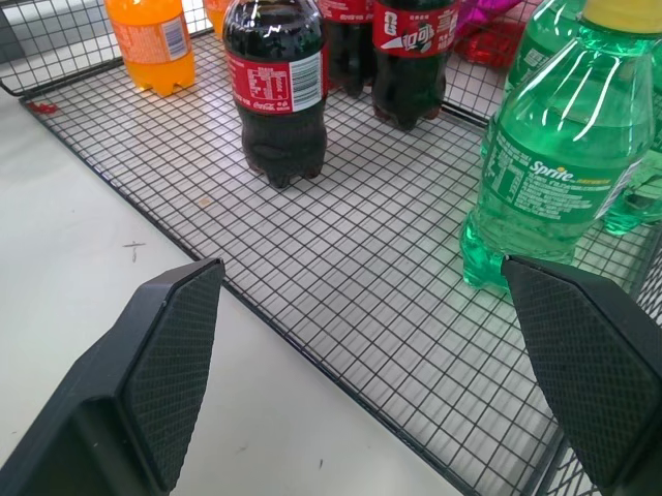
Query: Which is closer: the surface at [488, 212], the surface at [337, 54]? Return JSON.
Result: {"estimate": "surface at [488, 212]"}
Query: Nearer to camera: the surface at [77, 373], or the surface at [171, 173]? Return JSON.
Result: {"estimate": "surface at [77, 373]"}
Query: Depth order question: does the surface at [17, 422] come after the surface at [24, 178] going away from the camera? Return JSON.
Result: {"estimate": false}
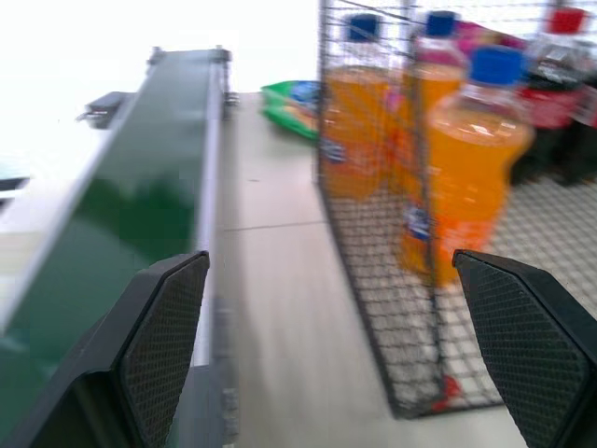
Query: Which is closer: the surface at [391, 409], the surface at [323, 318]? Return JSON.
Result: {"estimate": "surface at [391, 409]"}
Query: Nearer to camera: the surface at [433, 125], or the surface at [555, 284]? Return JSON.
Result: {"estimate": "surface at [555, 284]"}
Query: Depth order question: does the surface at [148, 69] come after the surface at [591, 324] going away from the camera? Return JSON.
Result: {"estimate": true}
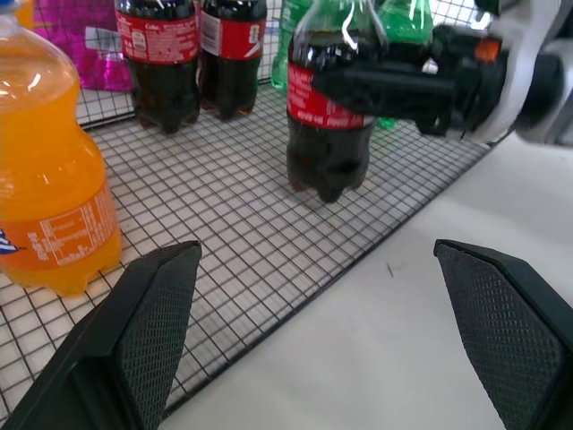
Query: Which is closer: the surface at [154, 44], the surface at [317, 49]? Return JSON.
Result: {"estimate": "surface at [317, 49]"}
Query: Depth order question: does the surface at [166, 345] come after the surface at [193, 33] going away from the camera? Return JSON.
Result: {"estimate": false}
